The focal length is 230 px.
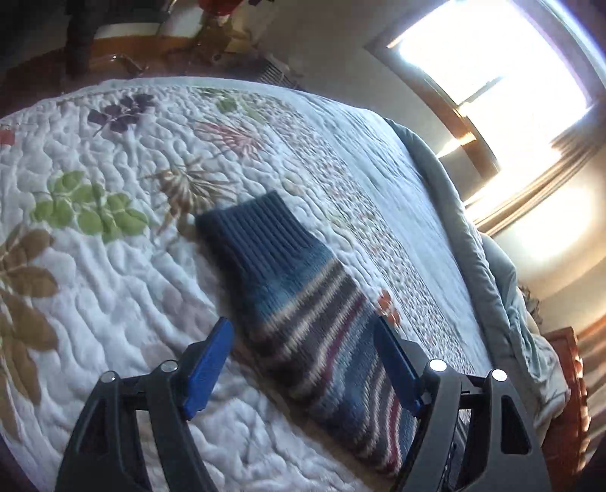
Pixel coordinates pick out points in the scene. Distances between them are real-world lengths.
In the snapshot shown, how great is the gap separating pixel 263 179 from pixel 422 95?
1751 mm

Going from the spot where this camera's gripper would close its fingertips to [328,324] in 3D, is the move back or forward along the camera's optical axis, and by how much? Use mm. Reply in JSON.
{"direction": "forward", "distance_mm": 31}

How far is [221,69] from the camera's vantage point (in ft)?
4.053

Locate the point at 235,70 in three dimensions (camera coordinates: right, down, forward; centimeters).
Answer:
(-53.6, -146.8, 132.1)

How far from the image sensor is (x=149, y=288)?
0.108 meters

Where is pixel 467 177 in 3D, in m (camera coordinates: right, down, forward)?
(1.150, -0.574, 1.280)

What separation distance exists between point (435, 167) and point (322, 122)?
722 millimetres

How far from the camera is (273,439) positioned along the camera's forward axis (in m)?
0.108

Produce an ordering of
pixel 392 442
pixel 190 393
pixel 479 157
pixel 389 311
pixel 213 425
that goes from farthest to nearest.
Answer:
pixel 479 157, pixel 389 311, pixel 392 442, pixel 213 425, pixel 190 393

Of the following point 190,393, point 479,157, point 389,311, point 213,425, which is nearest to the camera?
point 190,393

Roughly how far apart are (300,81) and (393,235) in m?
1.832

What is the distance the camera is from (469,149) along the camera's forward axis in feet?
4.006

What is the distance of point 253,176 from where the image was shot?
0.671 ft

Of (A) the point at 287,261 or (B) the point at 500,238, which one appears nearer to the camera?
(A) the point at 287,261

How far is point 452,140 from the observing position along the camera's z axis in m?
1.274

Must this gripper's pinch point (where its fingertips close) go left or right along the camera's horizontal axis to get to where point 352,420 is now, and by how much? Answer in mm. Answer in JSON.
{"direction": "right", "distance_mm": 33}

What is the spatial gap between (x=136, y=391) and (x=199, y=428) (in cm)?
5.6

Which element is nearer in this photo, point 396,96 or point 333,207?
point 333,207

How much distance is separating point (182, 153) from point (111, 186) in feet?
0.231

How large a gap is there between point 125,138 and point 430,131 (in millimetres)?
1797

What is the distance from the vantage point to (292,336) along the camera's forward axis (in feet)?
0.447

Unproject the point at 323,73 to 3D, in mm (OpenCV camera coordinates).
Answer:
(150, -1474, 1423)

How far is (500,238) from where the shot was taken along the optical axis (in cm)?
127.7

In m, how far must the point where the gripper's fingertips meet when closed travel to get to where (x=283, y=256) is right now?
0.054

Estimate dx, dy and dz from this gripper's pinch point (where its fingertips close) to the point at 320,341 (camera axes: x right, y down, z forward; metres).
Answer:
(0.011, 0.021, 0.019)

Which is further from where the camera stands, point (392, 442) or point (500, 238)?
point (500, 238)

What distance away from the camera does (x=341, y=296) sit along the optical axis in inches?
7.31
